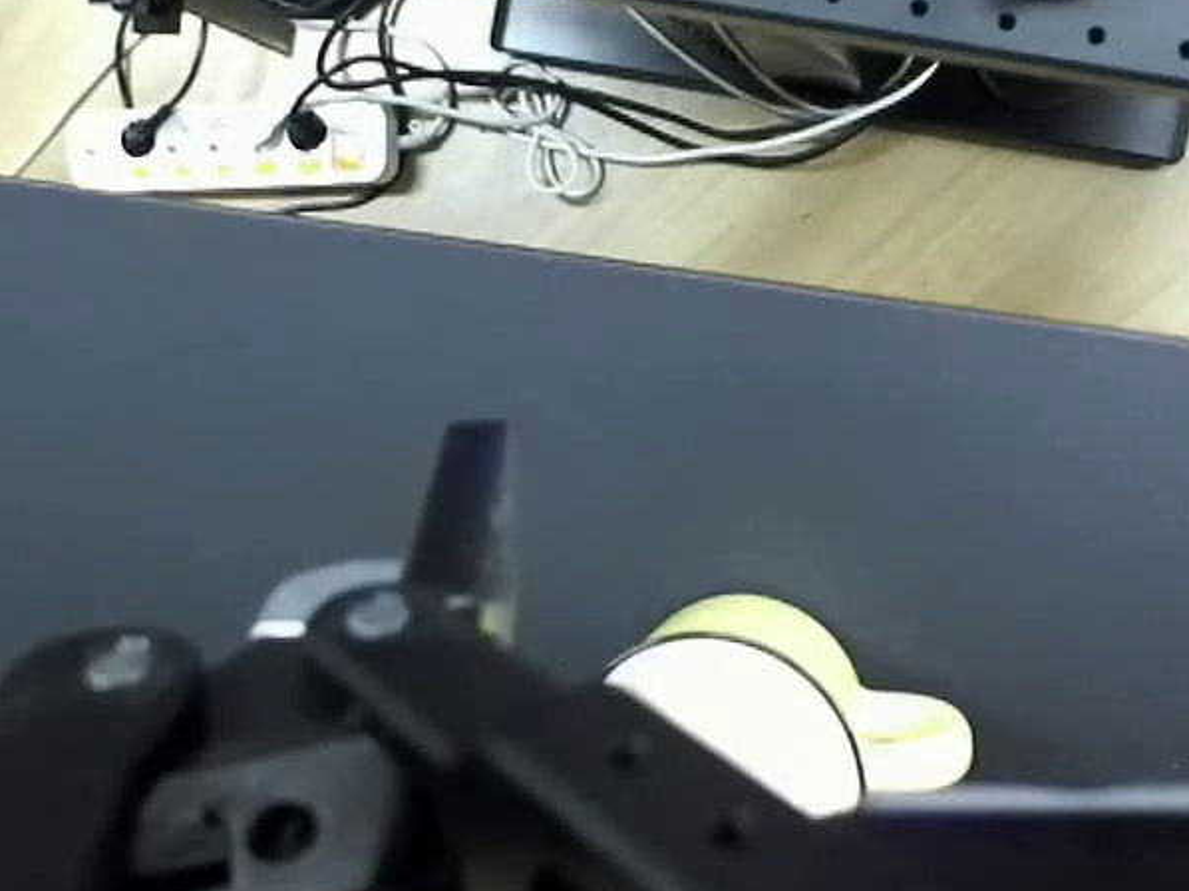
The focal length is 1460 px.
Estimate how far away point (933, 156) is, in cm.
126.5
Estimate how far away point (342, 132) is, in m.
1.360
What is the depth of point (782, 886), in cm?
8.0
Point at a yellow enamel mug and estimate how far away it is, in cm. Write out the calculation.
Pixel: (744, 673)
Endpoints: (663, 622), (928, 791)
Size in pixels = sqrt((928 - 663)^2 + (791 - 622)^2) = 314 px
Physical size ≈ 9.6 cm
Depth = focal length * physical size / size in pixels = 1460 * 9.6 / 314 = 44.6 cm
